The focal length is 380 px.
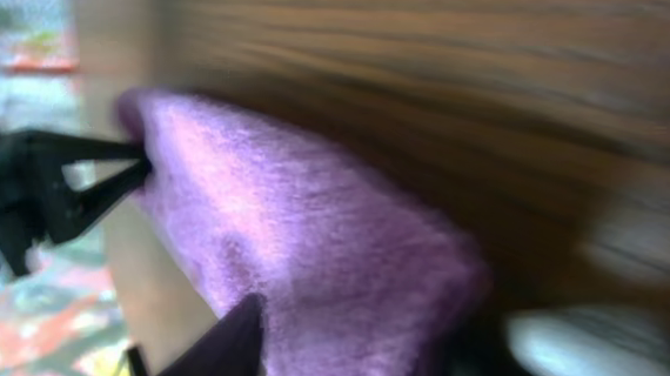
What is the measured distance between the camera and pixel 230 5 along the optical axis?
156mm

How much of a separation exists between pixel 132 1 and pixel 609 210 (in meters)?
0.326

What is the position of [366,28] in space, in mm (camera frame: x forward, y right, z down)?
(98, 8, -41)

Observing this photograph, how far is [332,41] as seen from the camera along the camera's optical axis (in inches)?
4.30

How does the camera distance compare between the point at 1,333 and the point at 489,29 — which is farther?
the point at 1,333

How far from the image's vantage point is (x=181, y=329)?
33.9cm

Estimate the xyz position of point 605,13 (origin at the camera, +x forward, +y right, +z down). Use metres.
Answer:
(0.057, 0.042, -0.027)

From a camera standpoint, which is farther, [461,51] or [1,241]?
[1,241]

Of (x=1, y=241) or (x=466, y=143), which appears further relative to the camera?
(x=1, y=241)

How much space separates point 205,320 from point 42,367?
1.344 metres

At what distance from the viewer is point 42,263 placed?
110.9cm

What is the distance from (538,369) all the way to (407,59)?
72 mm

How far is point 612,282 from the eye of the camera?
0.207 feet

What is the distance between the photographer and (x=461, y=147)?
8.2 centimetres

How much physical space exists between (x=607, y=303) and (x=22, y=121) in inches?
48.12

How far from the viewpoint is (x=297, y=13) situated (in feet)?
0.393

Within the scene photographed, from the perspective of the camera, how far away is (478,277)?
82 mm

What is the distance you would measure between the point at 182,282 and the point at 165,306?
9.7cm

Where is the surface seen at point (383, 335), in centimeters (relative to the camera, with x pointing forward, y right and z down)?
(9.2, 1.2, 3.5)

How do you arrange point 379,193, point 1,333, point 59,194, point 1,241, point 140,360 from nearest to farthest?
point 379,193, point 1,241, point 59,194, point 140,360, point 1,333

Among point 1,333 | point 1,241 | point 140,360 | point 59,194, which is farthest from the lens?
point 1,333

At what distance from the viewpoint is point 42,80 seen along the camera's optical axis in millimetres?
941

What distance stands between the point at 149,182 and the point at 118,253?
0.425 meters
